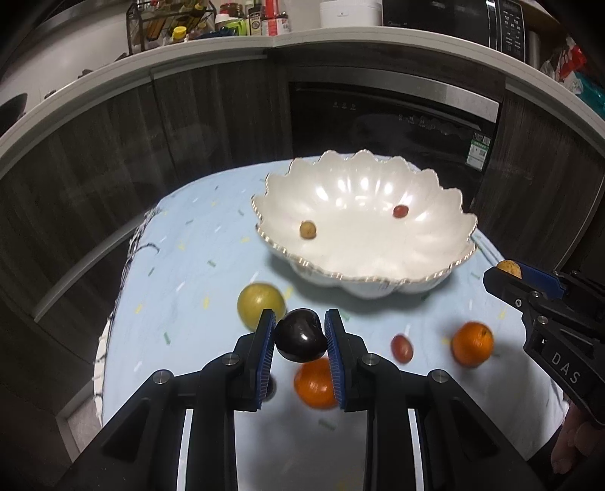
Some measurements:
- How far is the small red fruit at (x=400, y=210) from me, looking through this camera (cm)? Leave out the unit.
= 32.6
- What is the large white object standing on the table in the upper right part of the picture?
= It is a white bowl with a scalloped rim.
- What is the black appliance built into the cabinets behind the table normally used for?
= Baking or roasting food
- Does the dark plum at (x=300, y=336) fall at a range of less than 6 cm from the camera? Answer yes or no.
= No.
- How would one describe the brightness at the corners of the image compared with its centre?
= The corners of the image are darker than the centre.
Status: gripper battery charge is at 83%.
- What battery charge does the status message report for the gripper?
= The reported gripper battery charge is 83%.
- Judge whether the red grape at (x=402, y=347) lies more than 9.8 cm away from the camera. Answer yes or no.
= Yes.
